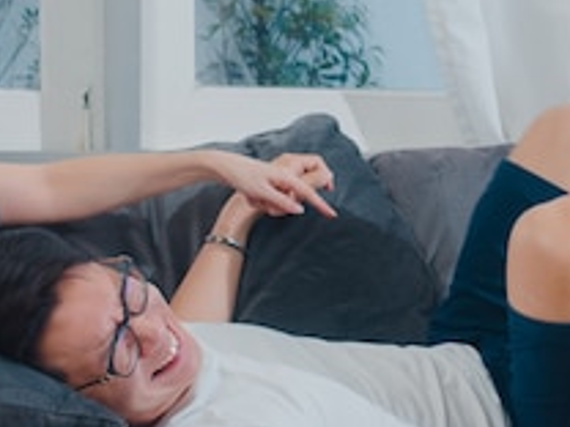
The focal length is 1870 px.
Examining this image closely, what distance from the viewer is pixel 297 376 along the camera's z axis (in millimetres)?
2054

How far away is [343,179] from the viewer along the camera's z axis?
2423mm

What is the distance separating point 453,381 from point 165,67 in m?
1.06

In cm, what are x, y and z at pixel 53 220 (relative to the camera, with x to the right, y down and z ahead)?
(-28, 1, 231)

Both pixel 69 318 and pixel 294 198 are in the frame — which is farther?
pixel 294 198

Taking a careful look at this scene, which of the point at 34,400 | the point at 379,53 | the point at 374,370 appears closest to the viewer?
the point at 34,400

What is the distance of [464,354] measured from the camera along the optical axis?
2.23 metres

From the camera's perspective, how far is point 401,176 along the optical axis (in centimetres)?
251

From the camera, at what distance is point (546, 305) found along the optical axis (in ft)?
6.62

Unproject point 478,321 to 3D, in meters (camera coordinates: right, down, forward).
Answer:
(0.24, 0.13, 2.30)

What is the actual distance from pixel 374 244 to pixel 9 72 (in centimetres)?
97

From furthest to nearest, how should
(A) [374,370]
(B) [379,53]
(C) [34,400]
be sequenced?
(B) [379,53] → (A) [374,370] → (C) [34,400]

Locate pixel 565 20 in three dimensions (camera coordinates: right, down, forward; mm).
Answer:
(443, -304, 2924)

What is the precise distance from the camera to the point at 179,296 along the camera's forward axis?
90.0 inches

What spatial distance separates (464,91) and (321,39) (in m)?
0.36

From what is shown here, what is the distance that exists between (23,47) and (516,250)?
130 cm

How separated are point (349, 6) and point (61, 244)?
1.28m

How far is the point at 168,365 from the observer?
1.94m

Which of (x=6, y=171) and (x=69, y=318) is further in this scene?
(x=6, y=171)

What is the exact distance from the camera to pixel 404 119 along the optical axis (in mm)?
3113

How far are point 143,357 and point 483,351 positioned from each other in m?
0.50

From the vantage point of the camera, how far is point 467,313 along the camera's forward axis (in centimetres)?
230

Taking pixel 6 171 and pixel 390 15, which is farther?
pixel 390 15
